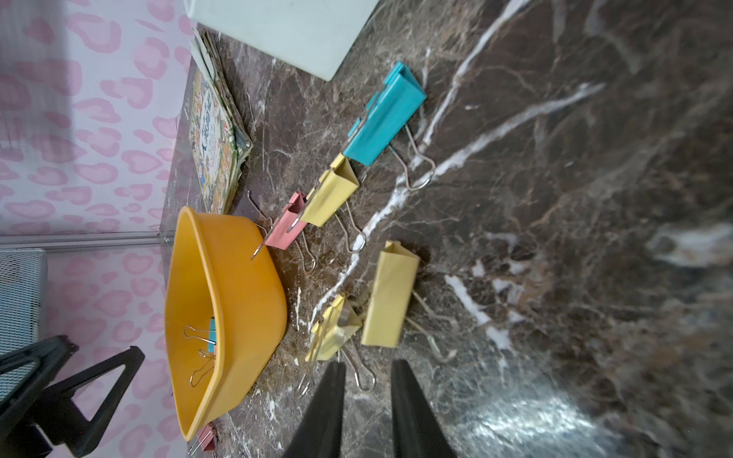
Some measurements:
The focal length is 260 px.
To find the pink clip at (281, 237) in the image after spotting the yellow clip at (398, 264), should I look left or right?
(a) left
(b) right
(a) left
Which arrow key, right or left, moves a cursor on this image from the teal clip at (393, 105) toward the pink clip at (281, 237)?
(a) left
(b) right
(a) left
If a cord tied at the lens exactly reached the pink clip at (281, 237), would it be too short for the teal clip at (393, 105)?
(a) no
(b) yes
(a) no
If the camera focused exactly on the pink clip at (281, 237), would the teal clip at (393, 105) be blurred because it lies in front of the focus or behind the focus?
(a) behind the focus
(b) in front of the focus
(b) in front of the focus
